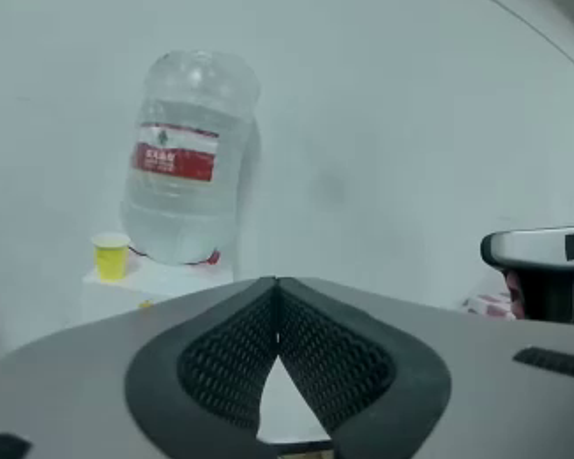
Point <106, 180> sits 67.8 cm from the camera.
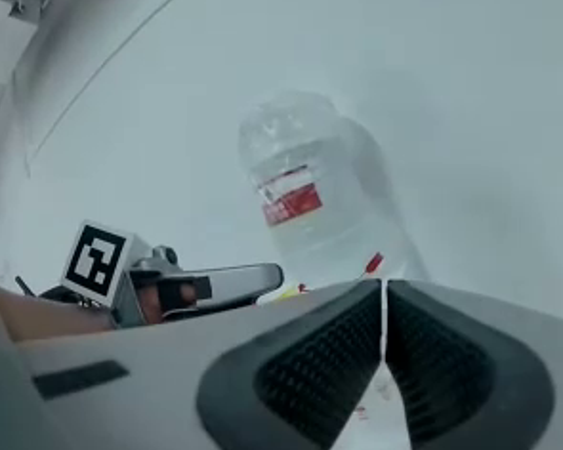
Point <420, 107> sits 67.0 cm from the camera.
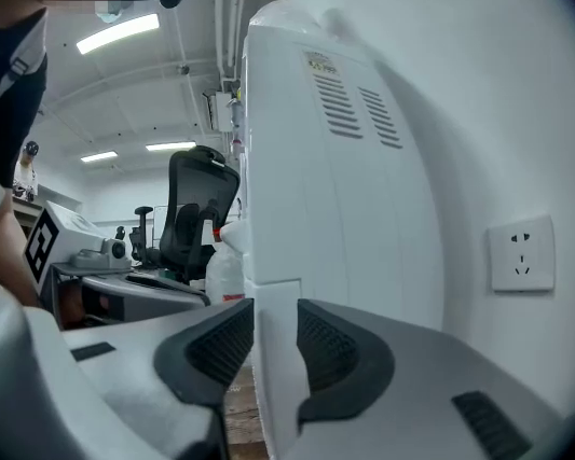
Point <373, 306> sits 14.8 cm from the camera.
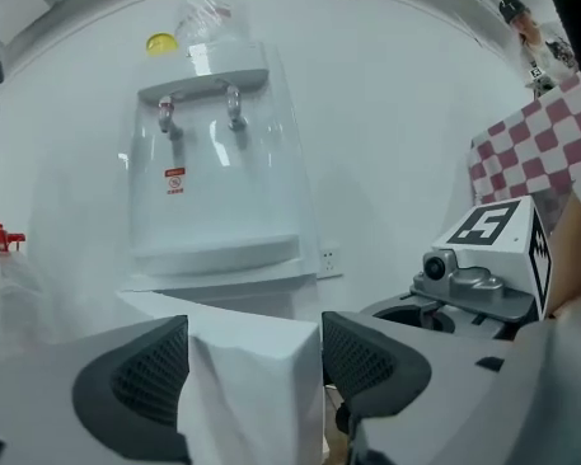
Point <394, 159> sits 63.1 cm from the camera.
